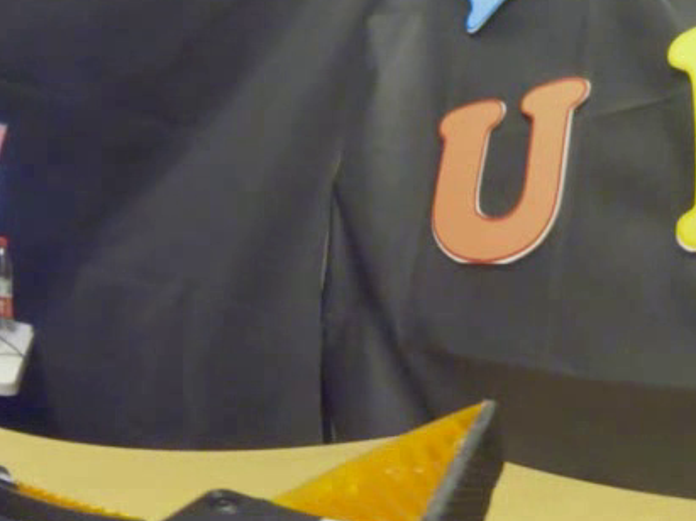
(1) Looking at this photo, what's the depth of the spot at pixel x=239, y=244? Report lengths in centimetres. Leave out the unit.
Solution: 113.3
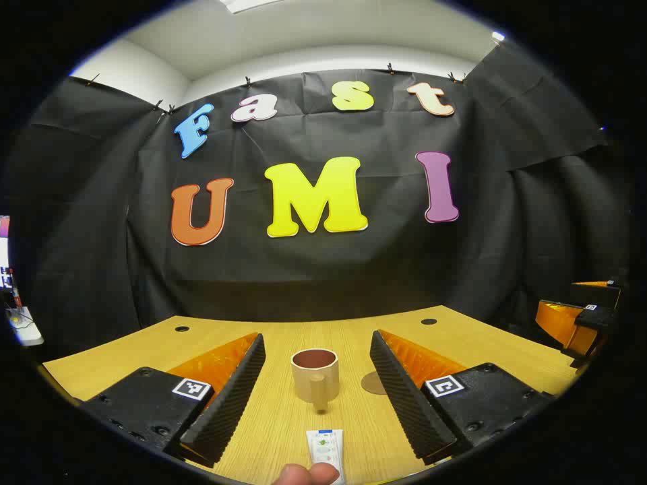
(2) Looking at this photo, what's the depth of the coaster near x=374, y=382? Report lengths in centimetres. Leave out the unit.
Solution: 30.4
